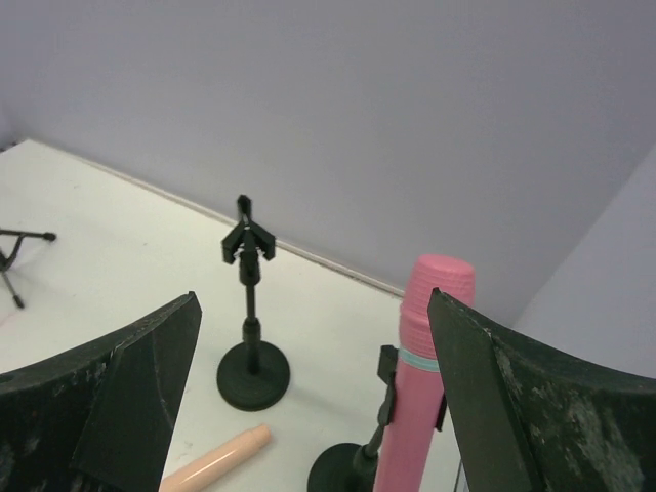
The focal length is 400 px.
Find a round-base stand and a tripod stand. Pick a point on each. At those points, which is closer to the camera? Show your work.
Round-base stand: at (249, 392), depth ≈ 58.1 cm
Tripod stand: at (5, 260), depth ≈ 66.9 cm
Depths: 58.1 < 66.9
Closer to the camera: round-base stand
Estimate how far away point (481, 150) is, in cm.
54.1
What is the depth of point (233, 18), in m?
0.565
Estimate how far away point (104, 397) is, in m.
0.085
